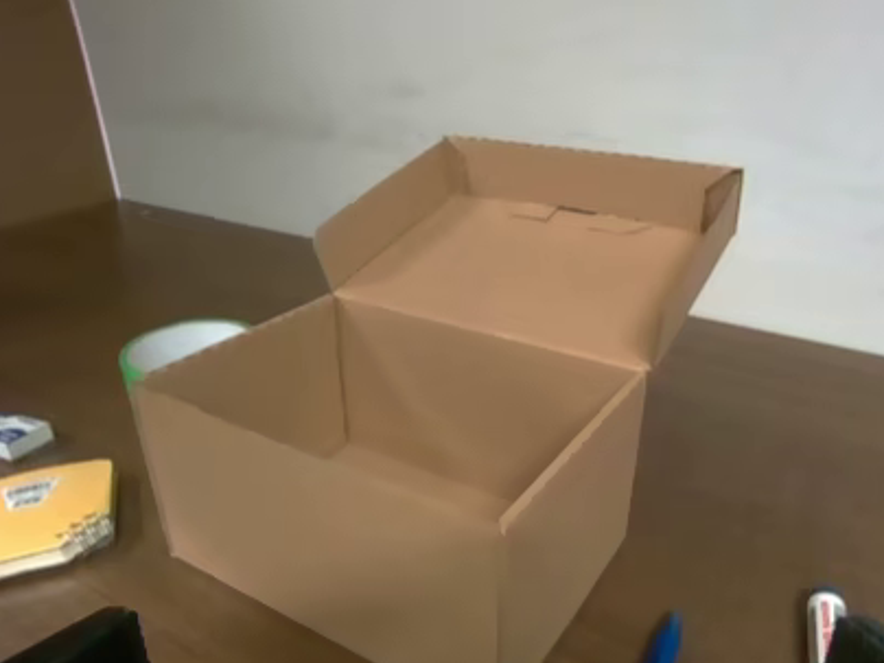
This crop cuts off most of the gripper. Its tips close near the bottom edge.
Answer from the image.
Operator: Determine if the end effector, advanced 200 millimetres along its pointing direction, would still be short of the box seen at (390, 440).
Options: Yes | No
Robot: Yes
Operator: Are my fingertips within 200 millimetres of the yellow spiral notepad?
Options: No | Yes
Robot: No
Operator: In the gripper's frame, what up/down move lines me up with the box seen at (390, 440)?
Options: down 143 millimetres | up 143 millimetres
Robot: down 143 millimetres
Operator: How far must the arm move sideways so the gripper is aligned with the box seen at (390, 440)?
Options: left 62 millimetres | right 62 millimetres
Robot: left 62 millimetres
